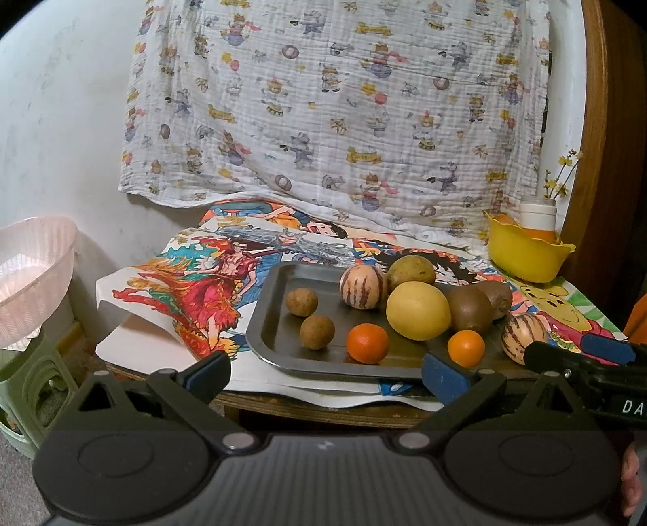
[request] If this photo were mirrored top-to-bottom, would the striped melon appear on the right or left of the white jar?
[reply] left
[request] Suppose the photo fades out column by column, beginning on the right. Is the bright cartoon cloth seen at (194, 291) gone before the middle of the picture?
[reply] no
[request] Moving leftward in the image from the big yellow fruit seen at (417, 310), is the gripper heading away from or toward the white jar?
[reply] away from
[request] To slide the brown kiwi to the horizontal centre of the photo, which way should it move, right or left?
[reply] left
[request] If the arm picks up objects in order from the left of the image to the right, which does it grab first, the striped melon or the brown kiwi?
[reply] the striped melon
